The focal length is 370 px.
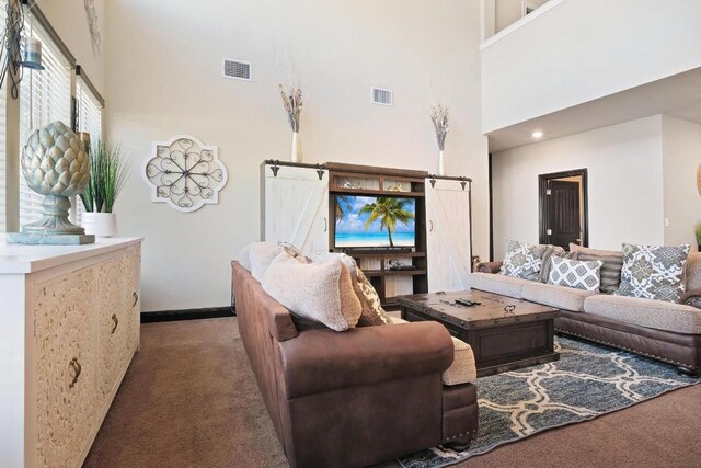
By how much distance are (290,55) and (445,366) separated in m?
4.81

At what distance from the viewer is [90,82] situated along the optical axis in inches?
142

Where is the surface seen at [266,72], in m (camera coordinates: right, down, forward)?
(-1.14, -2.20, 4.99)

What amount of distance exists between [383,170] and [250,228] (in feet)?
6.59

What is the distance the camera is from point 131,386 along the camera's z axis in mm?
2531

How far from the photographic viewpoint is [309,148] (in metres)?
5.27

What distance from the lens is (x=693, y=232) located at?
5.64m

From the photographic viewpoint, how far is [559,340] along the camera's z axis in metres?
3.50

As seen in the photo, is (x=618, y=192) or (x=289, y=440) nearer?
(x=289, y=440)

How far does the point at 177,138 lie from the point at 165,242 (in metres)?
1.29

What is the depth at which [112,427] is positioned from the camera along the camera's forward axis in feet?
6.56

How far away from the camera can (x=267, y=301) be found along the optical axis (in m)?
1.69

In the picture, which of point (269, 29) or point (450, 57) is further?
point (450, 57)

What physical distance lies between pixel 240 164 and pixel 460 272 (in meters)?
3.61

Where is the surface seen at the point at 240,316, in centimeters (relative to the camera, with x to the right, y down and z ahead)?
(-91, 68, 303)

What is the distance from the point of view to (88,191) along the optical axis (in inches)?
115

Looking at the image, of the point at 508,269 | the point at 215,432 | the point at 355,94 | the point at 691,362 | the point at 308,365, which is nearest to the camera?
the point at 308,365

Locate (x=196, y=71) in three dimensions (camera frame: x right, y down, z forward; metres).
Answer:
(-1.96, -2.06, 4.66)

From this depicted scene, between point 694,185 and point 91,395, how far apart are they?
7764 millimetres

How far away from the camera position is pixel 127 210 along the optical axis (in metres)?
4.33

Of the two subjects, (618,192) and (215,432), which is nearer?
(215,432)

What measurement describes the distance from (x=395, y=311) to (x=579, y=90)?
3.85 meters

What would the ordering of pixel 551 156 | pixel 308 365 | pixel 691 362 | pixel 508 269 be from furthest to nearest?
pixel 551 156, pixel 508 269, pixel 691 362, pixel 308 365
